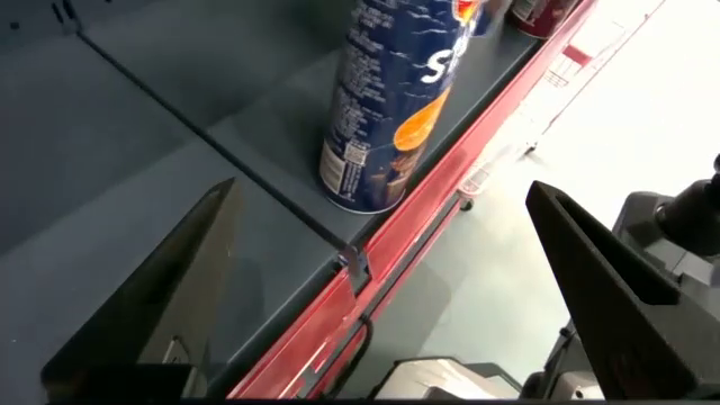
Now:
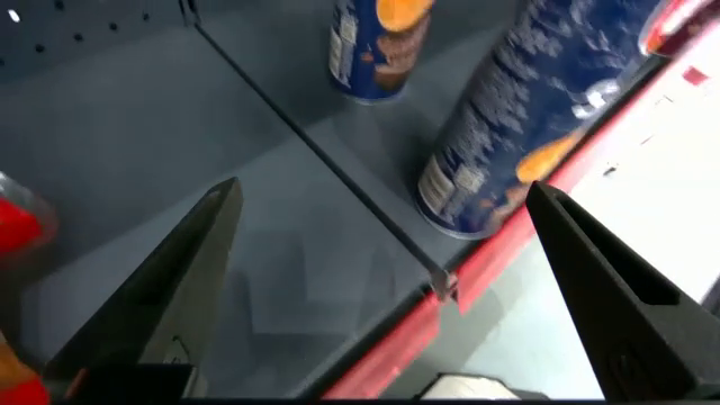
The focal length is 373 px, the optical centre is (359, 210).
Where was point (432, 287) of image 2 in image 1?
[342, 263]
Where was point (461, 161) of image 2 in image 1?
[344, 138]
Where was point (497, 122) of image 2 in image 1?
[361, 94]
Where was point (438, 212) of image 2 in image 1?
[337, 191]
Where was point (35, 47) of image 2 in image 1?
out of view
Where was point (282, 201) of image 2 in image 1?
[184, 200]
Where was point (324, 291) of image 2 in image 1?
[232, 279]
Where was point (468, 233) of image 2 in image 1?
[373, 210]
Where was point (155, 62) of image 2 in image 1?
[32, 74]
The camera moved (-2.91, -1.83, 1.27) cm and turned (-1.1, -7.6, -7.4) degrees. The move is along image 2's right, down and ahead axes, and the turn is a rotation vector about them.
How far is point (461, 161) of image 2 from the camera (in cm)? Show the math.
Same point in image 1: (344, 138)
Lens distortion: small
Without the rotation = (344, 138) rotated by (1.1, 7.6, 7.4) degrees = (403, 132)
Disparity in x = 403 - 461 = -58 px
Pixels from centre = 403 - 359 = 44 px
Depth = (focal length * move right - pixels from centre * move ahead) / disparity = (373 * (-2.91) - 44 * 1.27) / (-58) = (-1085.43 - 55.88) / (-58) = -1141.31 / (-58) = 19.7 cm
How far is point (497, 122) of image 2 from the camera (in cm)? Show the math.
Same point in image 1: (361, 94)
Lens distortion: small
Without the rotation = (361, 94) rotated by (1.1, 7.6, 7.4) degrees = (427, 89)
Disparity in x = 427 - 497 = -70 px
Pixels from centre = 427 - 359 = 68 px
Depth = (focal length * move right - pixels from centre * move ahead) / disparity = (373 * (-2.91) - 68 * 1.27) / (-70) = (-1085.43 - 86.36) / (-70) = -1171.79 / (-70) = 16.7 cm
